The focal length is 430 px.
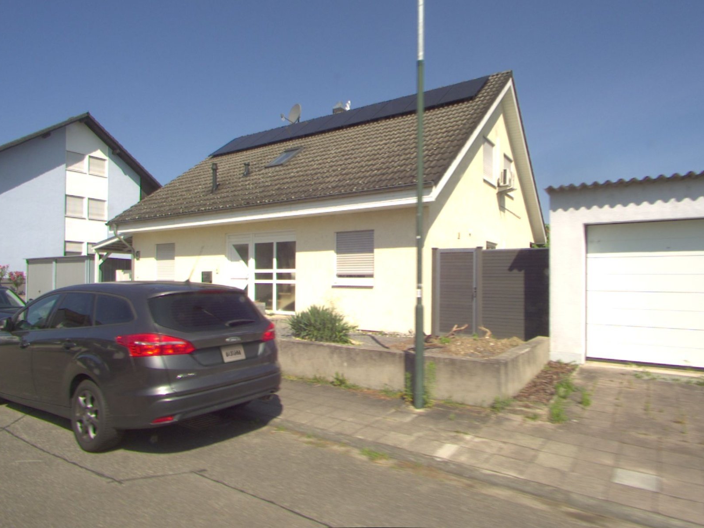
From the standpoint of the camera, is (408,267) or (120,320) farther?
(408,267)

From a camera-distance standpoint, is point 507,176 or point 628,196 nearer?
point 628,196

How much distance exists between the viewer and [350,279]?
10442 millimetres

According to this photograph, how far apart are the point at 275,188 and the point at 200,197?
3.53 m

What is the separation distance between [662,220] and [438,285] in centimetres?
418

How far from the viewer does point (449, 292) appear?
9.06 m

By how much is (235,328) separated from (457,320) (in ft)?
18.9

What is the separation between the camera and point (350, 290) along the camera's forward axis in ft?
33.9

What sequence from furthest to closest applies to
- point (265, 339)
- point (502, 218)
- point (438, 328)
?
point (502, 218) → point (438, 328) → point (265, 339)

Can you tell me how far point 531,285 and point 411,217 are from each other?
2.88m

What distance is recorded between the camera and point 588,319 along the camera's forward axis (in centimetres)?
706

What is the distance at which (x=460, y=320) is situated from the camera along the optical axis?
8866 millimetres

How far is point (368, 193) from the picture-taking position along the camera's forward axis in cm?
930

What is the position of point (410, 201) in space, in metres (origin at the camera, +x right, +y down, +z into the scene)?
(1.21, -1.23, 8.81)

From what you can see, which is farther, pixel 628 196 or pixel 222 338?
pixel 628 196

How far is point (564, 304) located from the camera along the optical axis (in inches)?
281

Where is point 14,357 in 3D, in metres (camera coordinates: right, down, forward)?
(-3.57, 0.96, 4.78)

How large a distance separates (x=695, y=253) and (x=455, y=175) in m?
5.25

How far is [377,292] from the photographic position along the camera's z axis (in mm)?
9899

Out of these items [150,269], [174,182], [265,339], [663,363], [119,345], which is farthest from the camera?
[174,182]

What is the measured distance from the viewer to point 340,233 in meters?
10.6

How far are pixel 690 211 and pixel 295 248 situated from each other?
8.64 metres

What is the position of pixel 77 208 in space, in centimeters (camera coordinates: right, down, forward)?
(-1754, -342, 2876)
